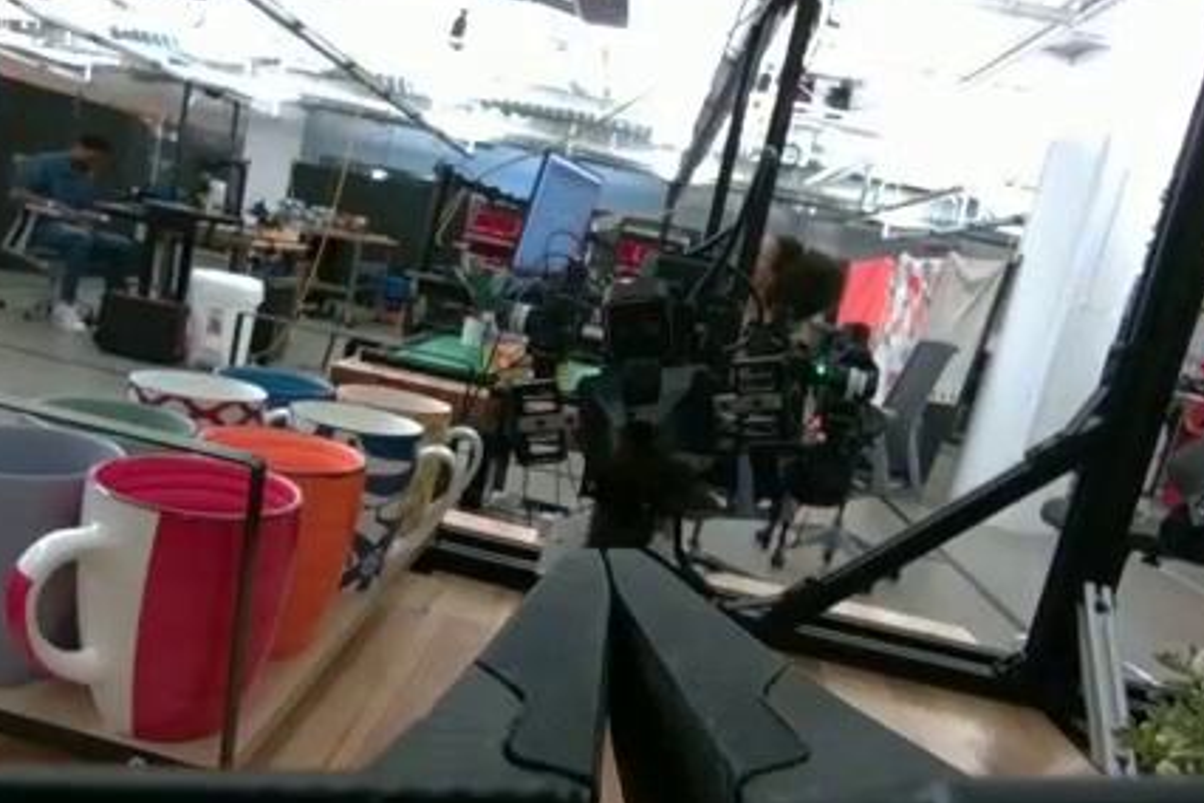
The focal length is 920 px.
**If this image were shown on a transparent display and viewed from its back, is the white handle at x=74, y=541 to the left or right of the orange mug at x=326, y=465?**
Right

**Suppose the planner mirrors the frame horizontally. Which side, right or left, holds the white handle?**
Right

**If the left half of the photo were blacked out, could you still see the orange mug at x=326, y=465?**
No

